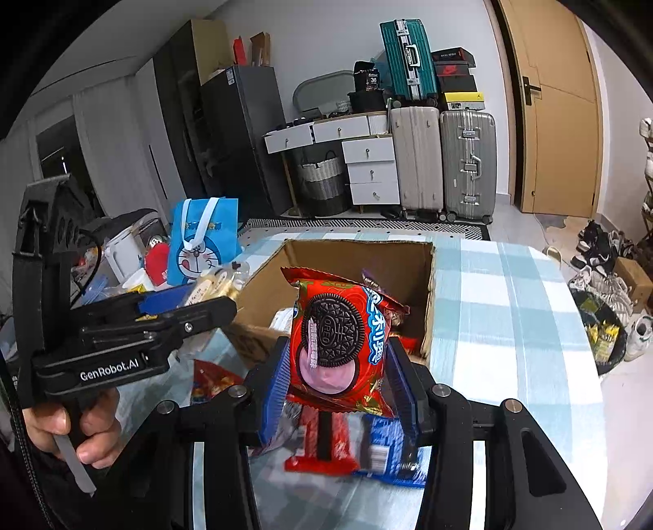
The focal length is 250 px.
- what depth is the spot at (155,390) at
Give it in centimetres. Round it.
- 29 cm
- distance from camera to the spot at (238,94)? Give it in centimetres. Round it.
- 152 cm
- Which one is less deep in the scene, the spot at (373,242) or the spot at (462,130)?
- the spot at (373,242)
- Any idea how far the spot at (551,268) is from the spot at (529,303)? Give it in centimetres. Round it.
- 13 cm
- depth from camera for the spot at (551,268)
Give it in centimetres. Round it.
- 35 cm
